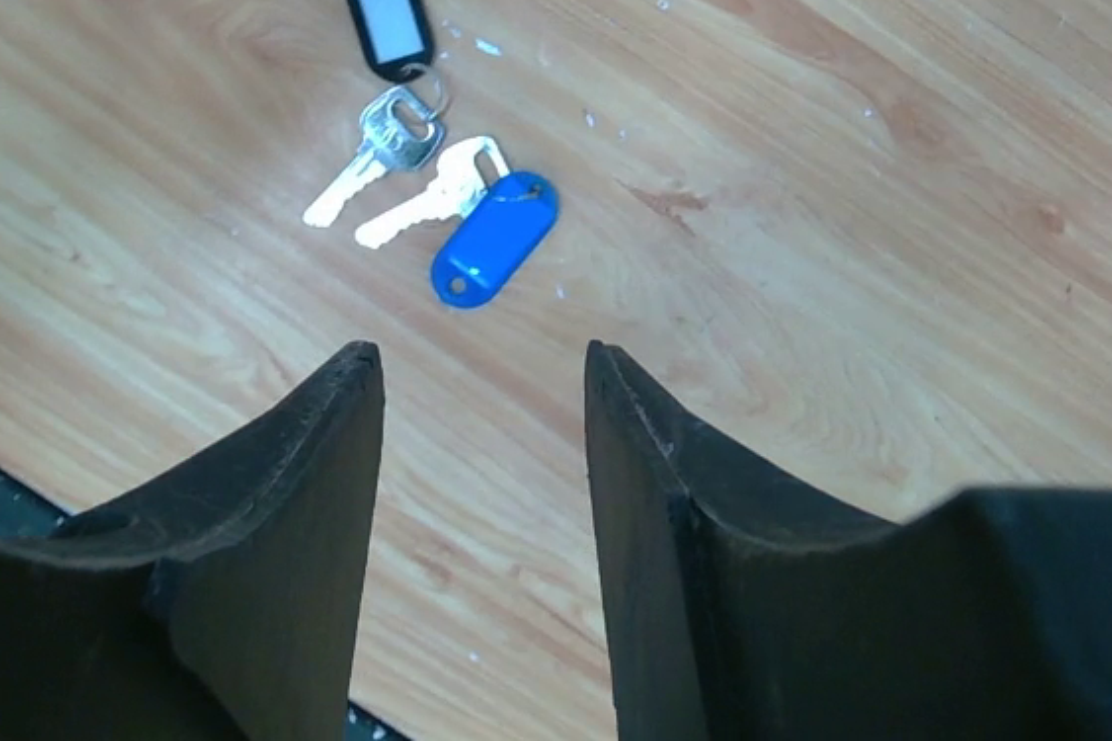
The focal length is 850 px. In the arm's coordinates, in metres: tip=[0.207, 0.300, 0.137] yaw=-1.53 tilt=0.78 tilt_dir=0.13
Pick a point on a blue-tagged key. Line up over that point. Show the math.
Blue-tagged key: at (500, 232)
Going straight down, the gripper lands at: (499, 282)
Gap right in the picture ≈ 0.001 m
Gap up in the picture ≈ 0.015 m
Picture right, in the arm's axes = (cos(yaw), sin(yaw)) = (cos(-1.53), sin(-1.53)) = (0.041, -0.999)
Picture up, in the arm's axes = (-sin(yaw), cos(yaw)) = (0.999, 0.041)
Move = gap right * picture right + gap up * picture up = 0.001 * (0.041, -0.999) + 0.015 * (0.999, 0.041) = (0.015, 0.000) m
Target = tip + move = (0.207, 0.300) + (0.015, 0.000) = (0.222, 0.300) m
Length of the move = sqrt(0.015^2 + 0.000^2) = 0.015 m
Lined up before the move (within 0.02 m)? 0.015 < 0.02, so yes
